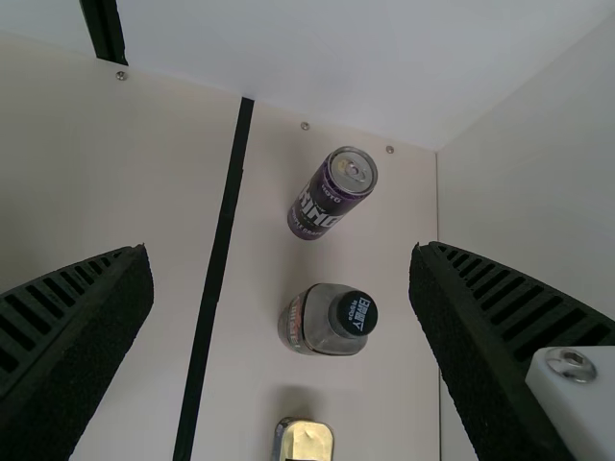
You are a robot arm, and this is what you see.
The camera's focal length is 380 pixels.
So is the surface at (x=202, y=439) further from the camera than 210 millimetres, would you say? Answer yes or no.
Yes.
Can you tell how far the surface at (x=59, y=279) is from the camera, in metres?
0.080 metres.
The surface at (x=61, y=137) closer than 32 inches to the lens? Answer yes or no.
Yes.
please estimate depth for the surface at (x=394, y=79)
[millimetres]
487 millimetres.
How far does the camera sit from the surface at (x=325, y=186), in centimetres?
38.1 centimetres.
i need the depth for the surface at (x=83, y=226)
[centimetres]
42.6 centimetres.
